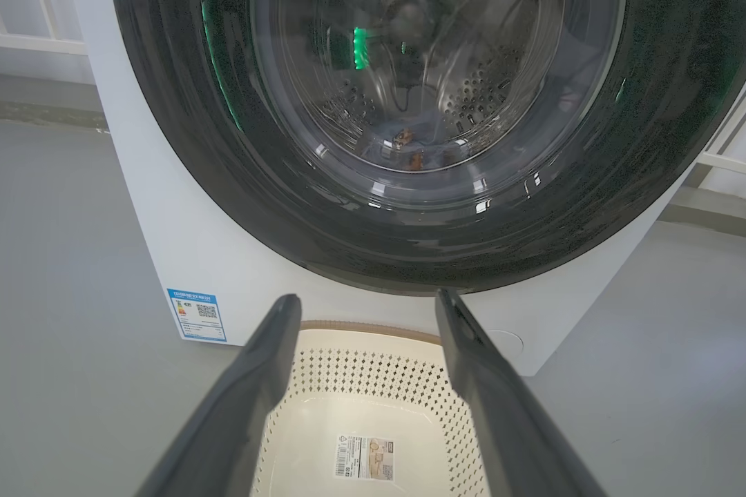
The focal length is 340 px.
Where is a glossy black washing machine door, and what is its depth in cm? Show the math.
Pixel: (212, 172)
Edges: (173, 147), (702, 147)
Apparent size = 702 - 173 = 529 px
Physical size ≈ 45.6 cm
Distance = focal length * physical size / apparent size = 340 * 45.6 / 529 = 29.3 cm
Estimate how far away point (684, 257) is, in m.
1.021
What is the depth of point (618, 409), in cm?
55.4
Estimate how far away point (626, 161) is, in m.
0.287
